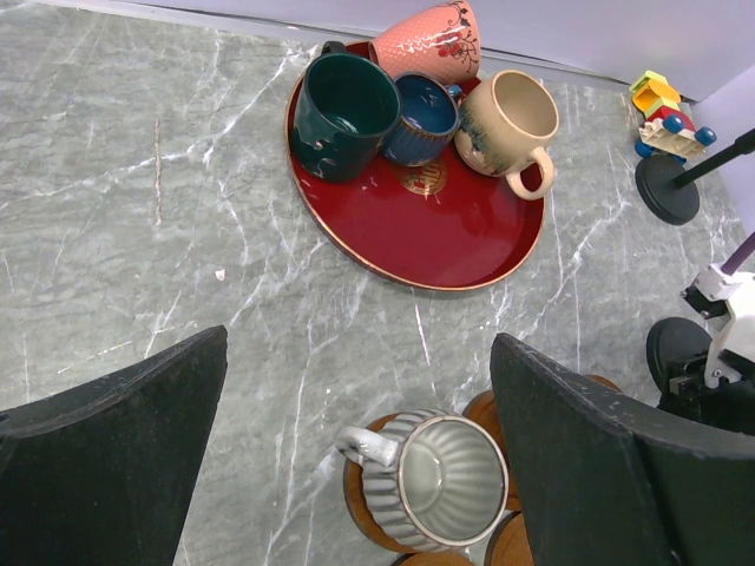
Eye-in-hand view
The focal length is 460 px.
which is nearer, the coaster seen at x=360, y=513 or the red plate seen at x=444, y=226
The coaster
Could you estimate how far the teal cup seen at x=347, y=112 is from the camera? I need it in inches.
About 18.0in
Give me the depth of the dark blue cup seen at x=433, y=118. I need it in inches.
About 19.3in
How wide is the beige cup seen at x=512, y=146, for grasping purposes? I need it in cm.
About 9.7cm
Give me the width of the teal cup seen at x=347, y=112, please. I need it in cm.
About 8.0cm
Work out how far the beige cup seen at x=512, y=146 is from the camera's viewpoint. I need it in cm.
About 46.3cm
